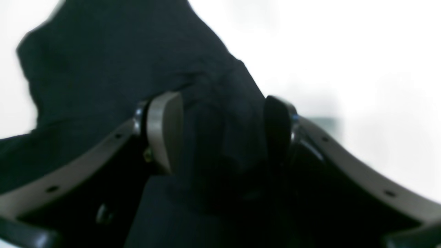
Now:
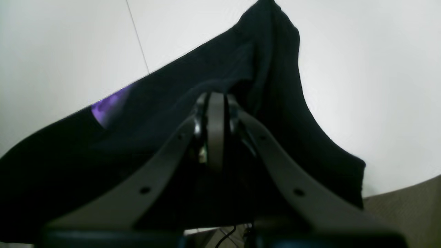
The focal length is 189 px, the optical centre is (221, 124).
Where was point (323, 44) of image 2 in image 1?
out of view
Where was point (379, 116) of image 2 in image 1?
out of view
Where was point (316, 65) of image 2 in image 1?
out of view
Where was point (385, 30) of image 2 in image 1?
out of view
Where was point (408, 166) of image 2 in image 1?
out of view
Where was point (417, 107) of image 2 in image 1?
out of view
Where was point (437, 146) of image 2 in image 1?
out of view
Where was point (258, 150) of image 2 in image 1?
on the gripper
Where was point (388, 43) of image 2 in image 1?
out of view
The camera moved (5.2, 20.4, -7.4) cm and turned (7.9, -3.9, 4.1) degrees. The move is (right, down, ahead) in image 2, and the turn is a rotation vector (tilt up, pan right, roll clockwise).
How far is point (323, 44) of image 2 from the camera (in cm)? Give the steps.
Same point in image 1: out of view, so can't triangulate
Depth by eye: about 19.7 cm
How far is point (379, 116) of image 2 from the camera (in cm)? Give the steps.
Same point in image 1: out of view, so can't triangulate
Depth by eye: about 18.1 cm
